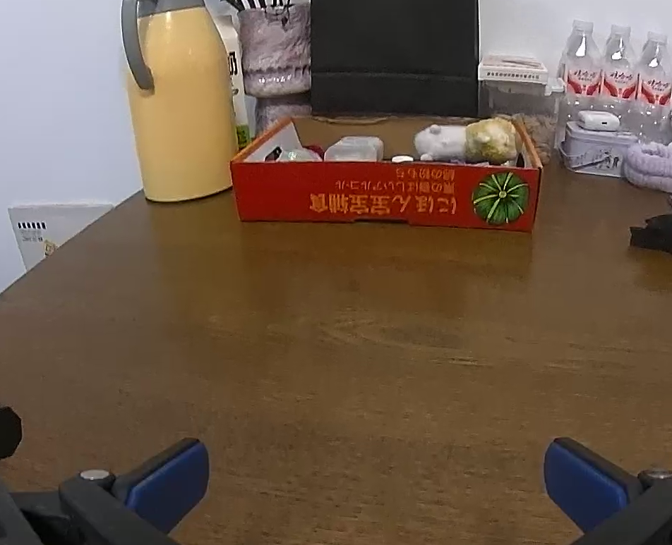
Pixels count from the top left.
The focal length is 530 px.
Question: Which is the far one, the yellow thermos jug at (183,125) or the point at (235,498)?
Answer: The yellow thermos jug at (183,125)

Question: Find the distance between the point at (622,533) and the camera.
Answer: 6.2 centimeters

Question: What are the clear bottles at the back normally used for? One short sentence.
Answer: They are normally used for holding drinks.

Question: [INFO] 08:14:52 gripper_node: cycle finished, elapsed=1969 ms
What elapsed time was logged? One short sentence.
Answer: The logged elapsed time was 1969 ms.

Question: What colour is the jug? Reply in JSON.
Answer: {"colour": "yellow"}

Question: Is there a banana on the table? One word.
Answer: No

